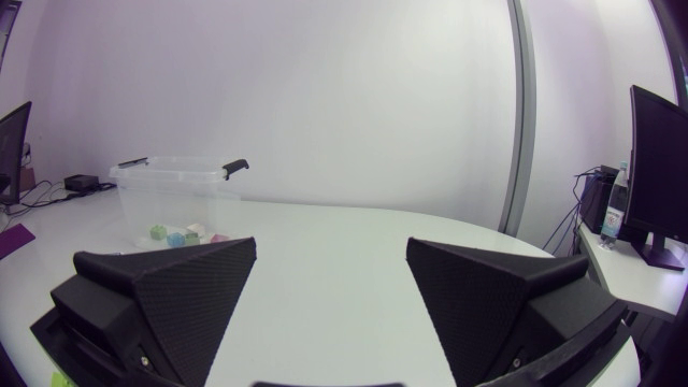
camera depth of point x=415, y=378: 19.5 centimeters
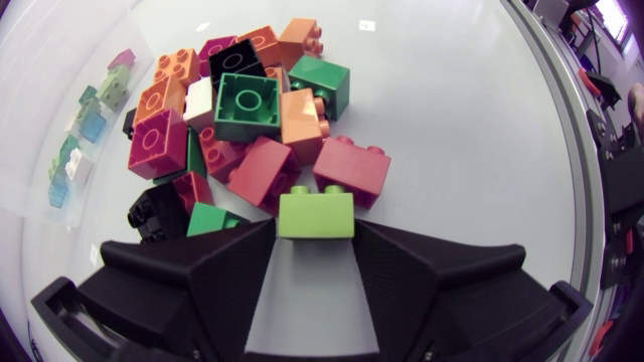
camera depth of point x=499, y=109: 13.6 centimeters
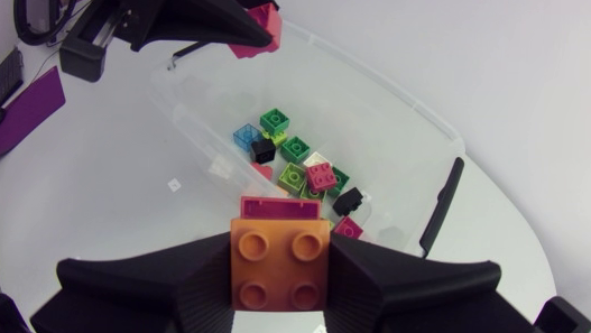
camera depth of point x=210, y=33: 12.0 centimeters
